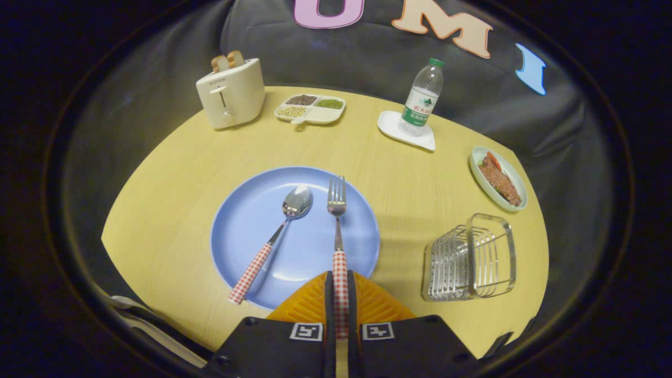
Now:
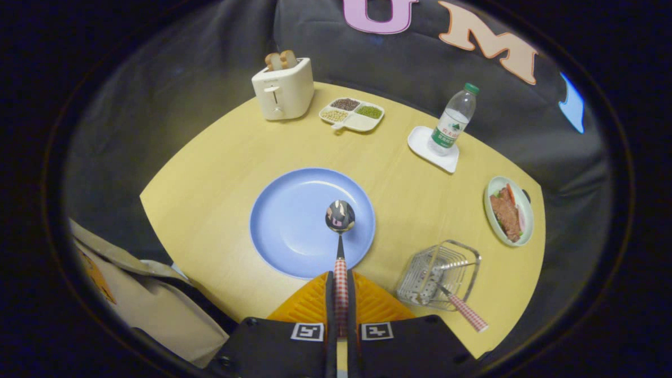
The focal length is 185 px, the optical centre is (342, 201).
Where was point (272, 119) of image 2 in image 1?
[222, 127]
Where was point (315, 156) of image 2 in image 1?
[280, 156]
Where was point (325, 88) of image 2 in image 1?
[277, 90]
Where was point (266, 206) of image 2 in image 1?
[232, 219]
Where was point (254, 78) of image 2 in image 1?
[198, 82]
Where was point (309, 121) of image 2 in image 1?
[264, 122]
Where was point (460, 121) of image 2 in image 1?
[431, 95]
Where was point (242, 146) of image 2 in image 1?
[195, 160]
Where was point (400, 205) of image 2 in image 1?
[393, 192]
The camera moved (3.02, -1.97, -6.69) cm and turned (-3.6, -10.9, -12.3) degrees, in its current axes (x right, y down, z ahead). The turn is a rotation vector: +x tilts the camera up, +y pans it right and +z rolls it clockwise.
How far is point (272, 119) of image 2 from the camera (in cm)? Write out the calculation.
Match in image 1: (222, 127)
Lens distortion: too large to triangulate
Estimated depth: about 44.0 cm
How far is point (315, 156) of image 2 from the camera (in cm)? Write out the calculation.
Match in image 1: (280, 156)
Lens distortion: too large to triangulate
Estimated depth: about 39.2 cm
